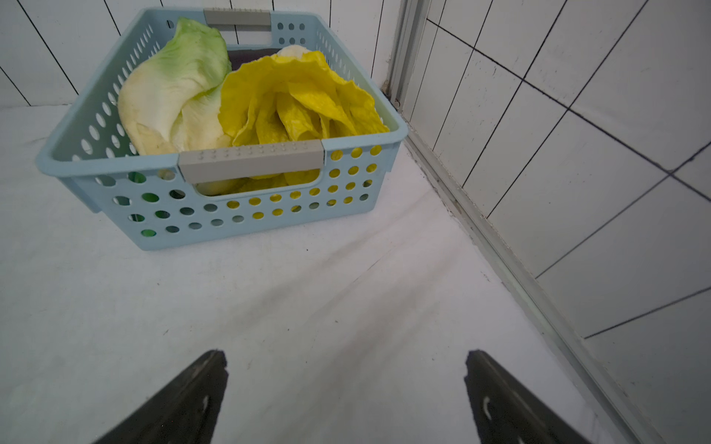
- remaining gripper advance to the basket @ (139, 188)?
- 70 millimetres ahead.
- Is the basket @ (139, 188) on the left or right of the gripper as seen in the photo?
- The answer is left.
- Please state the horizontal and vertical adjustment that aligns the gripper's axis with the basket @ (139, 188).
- You'd move 117 millimetres left and 41 millimetres up.
